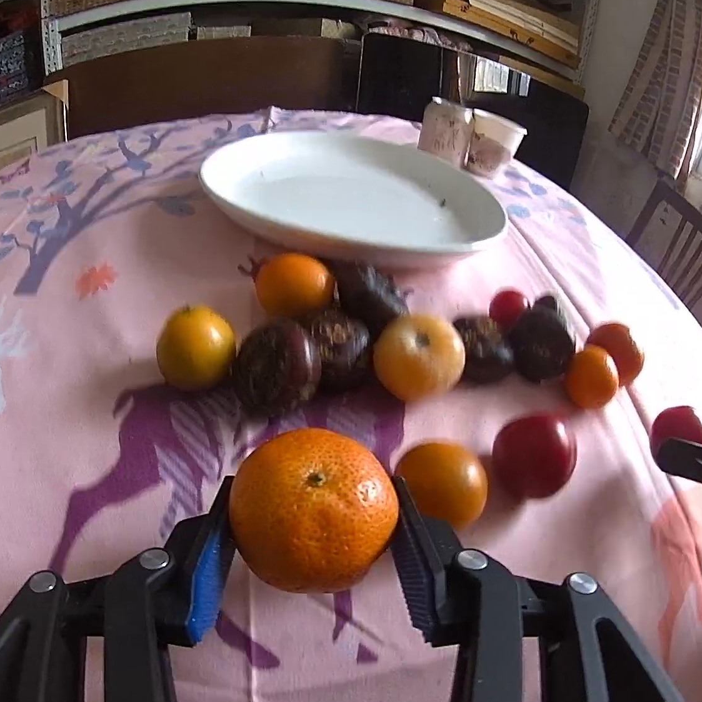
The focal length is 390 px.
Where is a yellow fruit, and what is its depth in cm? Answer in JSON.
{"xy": [197, 343], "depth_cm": 15.6}
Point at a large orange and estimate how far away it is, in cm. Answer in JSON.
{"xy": [311, 498], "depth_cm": 8.8}
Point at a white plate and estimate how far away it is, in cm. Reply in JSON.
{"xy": [339, 196], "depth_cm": 30.8}
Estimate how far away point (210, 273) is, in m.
0.229
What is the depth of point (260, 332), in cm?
16.1
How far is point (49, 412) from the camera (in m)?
0.160
